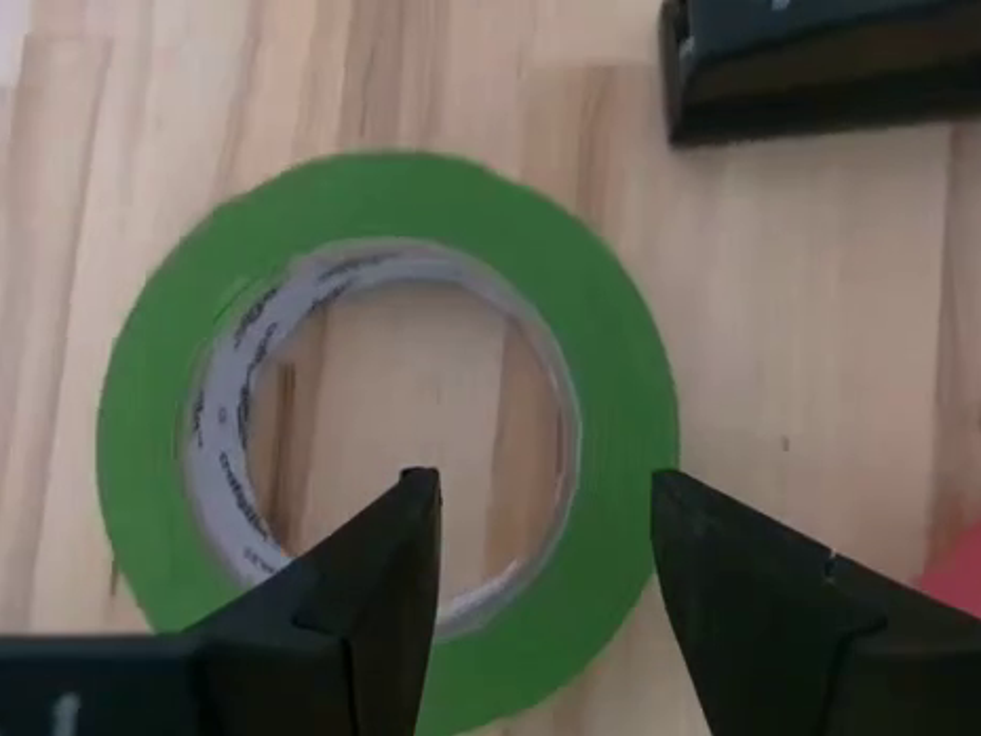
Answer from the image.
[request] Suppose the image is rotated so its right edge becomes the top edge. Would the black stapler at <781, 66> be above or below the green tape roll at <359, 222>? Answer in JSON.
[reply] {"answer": "above"}
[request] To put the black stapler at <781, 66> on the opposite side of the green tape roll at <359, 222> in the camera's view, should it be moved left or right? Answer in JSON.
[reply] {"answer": "left"}
